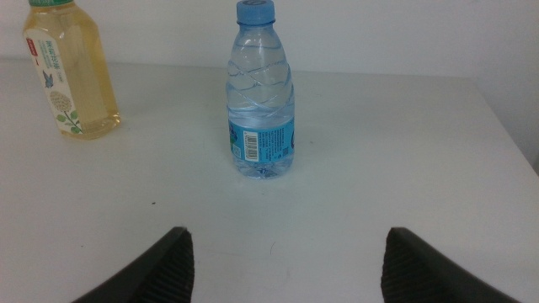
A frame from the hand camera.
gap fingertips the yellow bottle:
0.384 metres.
